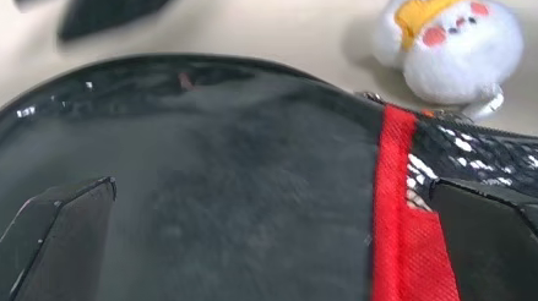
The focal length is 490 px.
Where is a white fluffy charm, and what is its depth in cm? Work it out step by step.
Location: (454, 40)
Edge pixels: (412, 88), (491, 0)
Size in the image = √((491 - 412)² + (88 - 0)²) = 118 px
Physical size ≈ 4.9 cm
Distance from the camera = focal length × physical size / size in the image = 490 × 4.9 / 118 = 20.3 cm
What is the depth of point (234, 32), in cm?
27.8
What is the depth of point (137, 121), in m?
0.210
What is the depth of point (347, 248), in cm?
16.5
